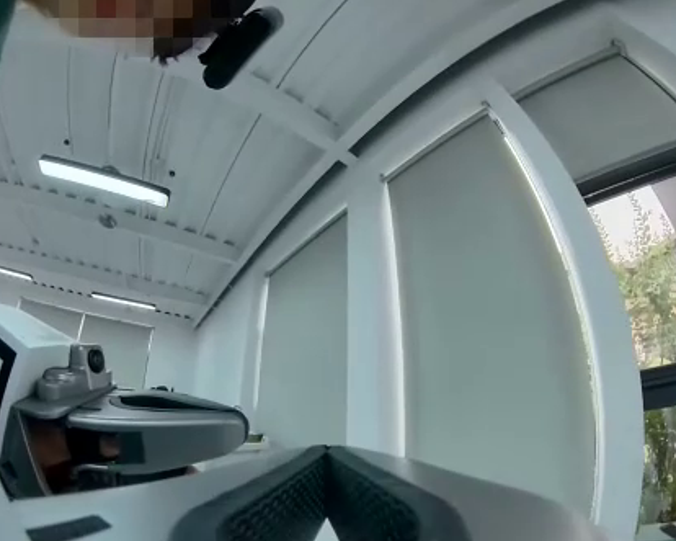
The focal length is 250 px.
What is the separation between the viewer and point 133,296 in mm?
3284

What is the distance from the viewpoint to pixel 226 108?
1461mm

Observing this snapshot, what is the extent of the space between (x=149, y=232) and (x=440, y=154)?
262.8 cm

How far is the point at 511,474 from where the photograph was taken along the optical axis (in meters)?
0.553

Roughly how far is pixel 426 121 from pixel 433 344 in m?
1.187

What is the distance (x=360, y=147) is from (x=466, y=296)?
1.266m

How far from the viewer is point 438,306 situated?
3.460 feet

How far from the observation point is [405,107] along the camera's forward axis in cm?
143.8

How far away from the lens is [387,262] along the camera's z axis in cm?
131.2

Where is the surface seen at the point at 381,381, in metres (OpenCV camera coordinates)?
(0.188, 0.466, 0.967)

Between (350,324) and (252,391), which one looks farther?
(252,391)

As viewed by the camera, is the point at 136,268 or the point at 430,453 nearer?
the point at 430,453

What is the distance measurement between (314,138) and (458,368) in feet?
4.924

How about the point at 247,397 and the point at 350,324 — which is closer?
the point at 350,324

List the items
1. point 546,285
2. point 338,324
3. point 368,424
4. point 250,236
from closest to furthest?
point 546,285, point 368,424, point 338,324, point 250,236

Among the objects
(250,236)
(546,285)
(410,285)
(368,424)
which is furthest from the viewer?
(250,236)

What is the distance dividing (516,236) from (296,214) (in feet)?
5.693

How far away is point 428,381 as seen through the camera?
0.951m

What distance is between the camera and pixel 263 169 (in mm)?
1918

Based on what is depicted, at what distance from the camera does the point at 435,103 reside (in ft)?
4.069

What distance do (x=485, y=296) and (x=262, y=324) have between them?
84.19 inches

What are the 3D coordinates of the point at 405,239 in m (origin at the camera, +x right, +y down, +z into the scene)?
(0.368, -0.175, 1.349)

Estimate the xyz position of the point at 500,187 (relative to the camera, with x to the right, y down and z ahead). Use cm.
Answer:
(71.0, -39.3, 99.8)
